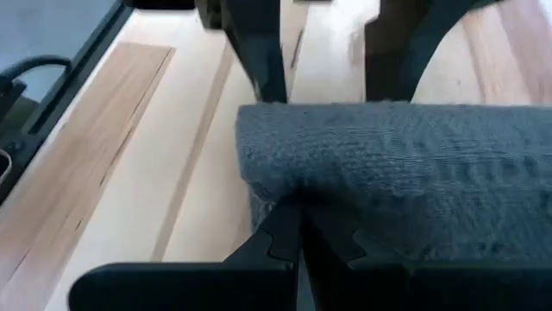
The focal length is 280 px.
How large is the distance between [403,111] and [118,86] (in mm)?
174

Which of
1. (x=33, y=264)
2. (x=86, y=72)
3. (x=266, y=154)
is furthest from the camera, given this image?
(x=86, y=72)

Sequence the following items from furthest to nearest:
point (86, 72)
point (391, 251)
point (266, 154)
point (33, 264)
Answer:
1. point (86, 72)
2. point (33, 264)
3. point (266, 154)
4. point (391, 251)

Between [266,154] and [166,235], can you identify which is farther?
[166,235]

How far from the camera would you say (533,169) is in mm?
90

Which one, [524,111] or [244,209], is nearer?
[524,111]

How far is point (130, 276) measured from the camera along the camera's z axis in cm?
3.4

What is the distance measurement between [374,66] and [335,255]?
0.12 meters

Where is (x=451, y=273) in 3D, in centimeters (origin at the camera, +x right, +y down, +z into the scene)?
(2.2, 1.4, 3.4)

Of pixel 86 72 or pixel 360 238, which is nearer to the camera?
pixel 360 238

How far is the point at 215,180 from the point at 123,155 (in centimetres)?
5.6

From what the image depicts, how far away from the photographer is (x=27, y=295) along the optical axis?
12.4 centimetres

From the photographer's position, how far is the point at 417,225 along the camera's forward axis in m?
0.10

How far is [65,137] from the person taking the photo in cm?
16.5

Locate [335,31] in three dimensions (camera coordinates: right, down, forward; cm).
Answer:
(4.5, -9.5, 21.2)

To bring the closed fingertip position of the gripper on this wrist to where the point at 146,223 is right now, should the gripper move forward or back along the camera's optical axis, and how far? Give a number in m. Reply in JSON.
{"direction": "forward", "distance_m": 0.031}

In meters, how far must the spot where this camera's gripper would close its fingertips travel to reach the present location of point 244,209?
0.04

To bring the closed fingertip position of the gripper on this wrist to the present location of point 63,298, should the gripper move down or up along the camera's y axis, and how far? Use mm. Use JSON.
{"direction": "down", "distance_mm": 44}

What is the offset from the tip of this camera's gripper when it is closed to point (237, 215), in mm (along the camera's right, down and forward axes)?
(-30, 11, 33)

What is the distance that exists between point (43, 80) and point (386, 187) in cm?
22.3

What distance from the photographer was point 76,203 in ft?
0.47

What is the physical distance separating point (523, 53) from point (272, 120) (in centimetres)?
20.9

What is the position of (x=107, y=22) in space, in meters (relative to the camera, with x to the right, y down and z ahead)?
(-0.132, -0.104, 0.217)

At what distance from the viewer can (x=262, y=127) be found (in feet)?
0.33

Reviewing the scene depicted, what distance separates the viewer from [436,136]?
94 millimetres

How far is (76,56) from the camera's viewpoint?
198 millimetres

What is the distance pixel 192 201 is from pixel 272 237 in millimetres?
89
